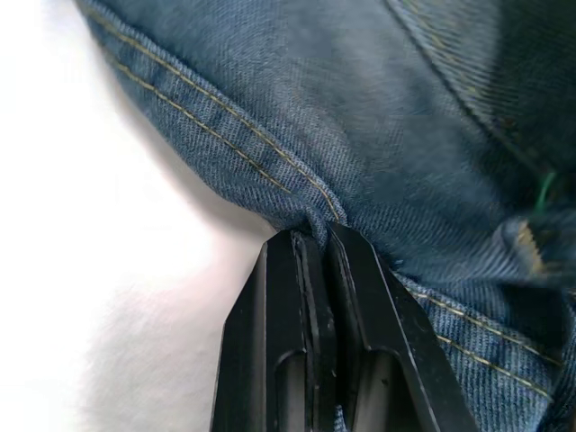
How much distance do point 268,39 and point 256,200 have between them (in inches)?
1.84

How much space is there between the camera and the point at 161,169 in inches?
4.49

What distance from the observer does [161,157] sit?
0.377 ft

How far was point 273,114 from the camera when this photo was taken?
0.098 metres

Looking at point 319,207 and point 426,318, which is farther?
point 319,207

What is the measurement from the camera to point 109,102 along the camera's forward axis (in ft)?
0.406

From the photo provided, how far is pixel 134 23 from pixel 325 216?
7.7 centimetres

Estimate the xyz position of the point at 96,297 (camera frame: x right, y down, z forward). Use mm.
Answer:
(-57, 25, 106)

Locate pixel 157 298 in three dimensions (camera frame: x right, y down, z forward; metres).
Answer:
(-0.039, 0.025, 0.105)

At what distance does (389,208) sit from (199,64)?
0.215 feet

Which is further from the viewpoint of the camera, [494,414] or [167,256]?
[167,256]

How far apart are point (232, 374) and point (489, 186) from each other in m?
0.082

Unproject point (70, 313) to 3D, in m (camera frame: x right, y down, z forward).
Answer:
(-0.065, 0.029, 0.104)

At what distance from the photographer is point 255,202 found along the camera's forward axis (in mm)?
94

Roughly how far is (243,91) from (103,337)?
0.266 feet

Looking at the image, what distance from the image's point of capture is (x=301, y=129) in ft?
0.325

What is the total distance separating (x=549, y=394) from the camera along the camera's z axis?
77 mm

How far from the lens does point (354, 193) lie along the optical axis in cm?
9.8

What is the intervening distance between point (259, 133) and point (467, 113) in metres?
0.062

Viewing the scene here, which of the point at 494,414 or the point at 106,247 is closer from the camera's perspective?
the point at 494,414

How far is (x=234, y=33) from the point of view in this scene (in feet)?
0.320
